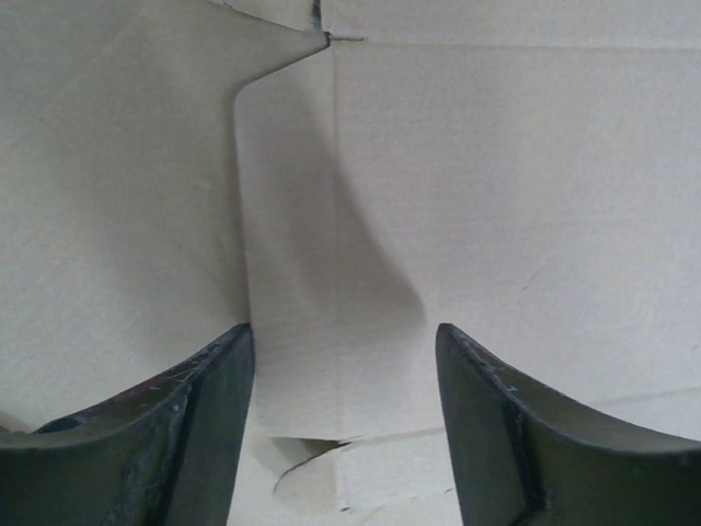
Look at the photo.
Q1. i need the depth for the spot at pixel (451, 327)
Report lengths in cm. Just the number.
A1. 13.6

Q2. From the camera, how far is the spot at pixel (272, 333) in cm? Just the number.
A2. 15.2

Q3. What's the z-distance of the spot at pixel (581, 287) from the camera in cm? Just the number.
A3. 16.9

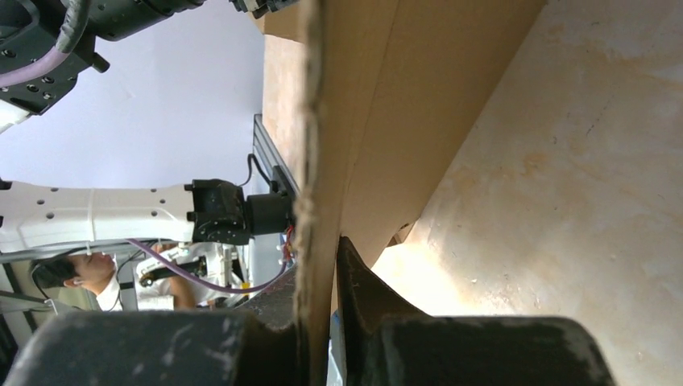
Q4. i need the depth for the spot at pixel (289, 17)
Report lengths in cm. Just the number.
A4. 38.0

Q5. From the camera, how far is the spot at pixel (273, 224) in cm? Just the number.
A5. 52.0

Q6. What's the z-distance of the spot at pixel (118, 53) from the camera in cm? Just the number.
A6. 59.6

